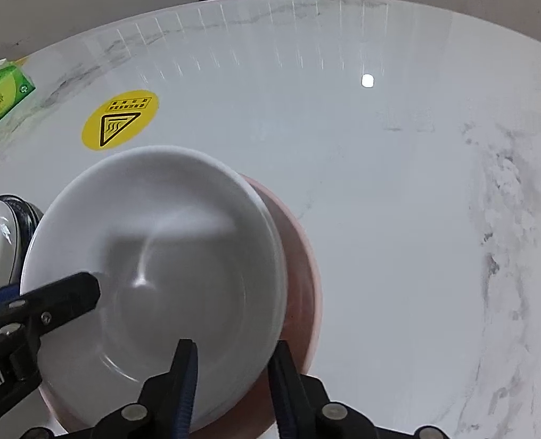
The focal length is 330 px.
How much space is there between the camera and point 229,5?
466 millimetres

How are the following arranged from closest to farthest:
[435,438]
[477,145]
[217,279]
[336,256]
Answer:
1. [435,438]
2. [217,279]
3. [336,256]
4. [477,145]

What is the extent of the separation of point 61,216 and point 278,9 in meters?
0.46

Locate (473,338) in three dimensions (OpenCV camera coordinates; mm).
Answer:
(144, 75, 185)

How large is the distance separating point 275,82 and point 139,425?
0.34m

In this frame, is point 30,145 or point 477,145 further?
point 30,145

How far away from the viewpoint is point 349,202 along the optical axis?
247 millimetres

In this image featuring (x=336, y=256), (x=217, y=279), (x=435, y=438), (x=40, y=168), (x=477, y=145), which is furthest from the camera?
(x=40, y=168)

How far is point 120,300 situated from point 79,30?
1.34 m

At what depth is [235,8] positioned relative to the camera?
0.45 meters

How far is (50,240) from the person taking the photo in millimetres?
129

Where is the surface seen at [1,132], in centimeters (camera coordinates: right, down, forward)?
(-42.9, -16.5, 39.2)

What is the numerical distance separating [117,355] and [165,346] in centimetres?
2.6

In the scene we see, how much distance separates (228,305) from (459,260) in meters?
0.17

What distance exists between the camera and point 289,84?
0.33 metres

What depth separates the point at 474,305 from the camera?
19.7 cm

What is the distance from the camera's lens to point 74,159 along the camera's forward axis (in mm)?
314

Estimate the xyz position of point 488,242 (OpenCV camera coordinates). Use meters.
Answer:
(0.174, 0.011, 0.219)

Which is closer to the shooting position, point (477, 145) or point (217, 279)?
point (217, 279)

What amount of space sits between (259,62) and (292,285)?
1.012ft

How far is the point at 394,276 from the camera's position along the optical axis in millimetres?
214

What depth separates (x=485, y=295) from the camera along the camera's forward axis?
0.20 m

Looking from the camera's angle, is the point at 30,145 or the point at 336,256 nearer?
the point at 336,256
